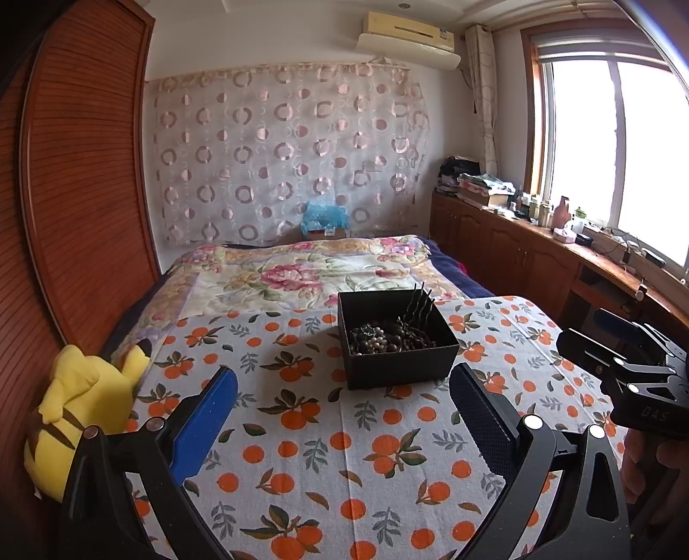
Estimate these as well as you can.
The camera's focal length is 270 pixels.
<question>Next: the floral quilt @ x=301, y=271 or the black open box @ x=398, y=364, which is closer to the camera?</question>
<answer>The nearer one is the black open box.</answer>
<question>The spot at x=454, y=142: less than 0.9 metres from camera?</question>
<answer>no</answer>
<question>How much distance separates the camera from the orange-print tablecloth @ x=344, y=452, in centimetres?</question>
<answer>Depth: 22.5 centimetres.</answer>
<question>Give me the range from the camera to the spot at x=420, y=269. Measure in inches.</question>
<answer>That's 50.5 inches.</answer>
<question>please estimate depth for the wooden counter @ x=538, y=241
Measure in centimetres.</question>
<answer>About 118.8 centimetres from the camera.</answer>
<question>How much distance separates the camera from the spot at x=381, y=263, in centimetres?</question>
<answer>Roughly 132.9 centimetres.</answer>
